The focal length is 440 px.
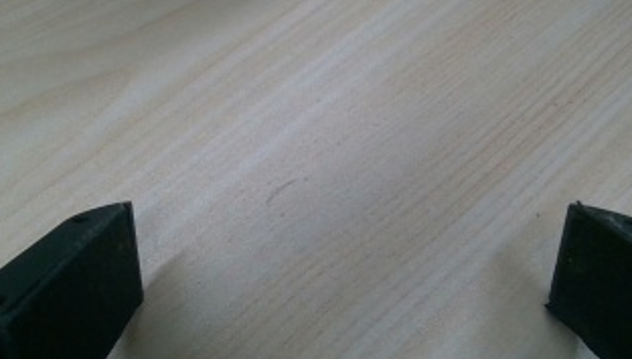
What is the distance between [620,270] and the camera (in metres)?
0.07

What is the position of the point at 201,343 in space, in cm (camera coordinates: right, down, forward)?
(-2.5, 3.6, 9.3)

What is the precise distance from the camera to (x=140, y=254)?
10.3 centimetres

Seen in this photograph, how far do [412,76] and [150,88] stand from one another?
0.08m

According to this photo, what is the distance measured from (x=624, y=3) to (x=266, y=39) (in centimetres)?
11.5

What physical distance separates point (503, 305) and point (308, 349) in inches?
1.76

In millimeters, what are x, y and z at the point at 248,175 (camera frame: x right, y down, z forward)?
(-17, -1, 113)

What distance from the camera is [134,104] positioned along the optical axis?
12.3 cm

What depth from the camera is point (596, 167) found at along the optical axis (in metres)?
0.12

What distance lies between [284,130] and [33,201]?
0.219ft

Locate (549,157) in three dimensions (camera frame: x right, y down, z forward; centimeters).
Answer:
(6.1, -0.6, 11.7)

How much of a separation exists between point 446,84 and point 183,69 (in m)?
0.08

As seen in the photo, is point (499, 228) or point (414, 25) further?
point (414, 25)

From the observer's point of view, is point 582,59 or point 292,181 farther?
point 582,59

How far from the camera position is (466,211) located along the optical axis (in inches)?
4.28

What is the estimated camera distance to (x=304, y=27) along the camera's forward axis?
0.14m

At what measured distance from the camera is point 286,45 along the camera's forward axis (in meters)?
0.14

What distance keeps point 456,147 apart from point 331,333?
59 mm

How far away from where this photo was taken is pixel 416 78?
0.423ft

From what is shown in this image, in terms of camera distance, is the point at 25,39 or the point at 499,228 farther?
the point at 25,39

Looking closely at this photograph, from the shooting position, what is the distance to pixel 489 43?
0.445 feet
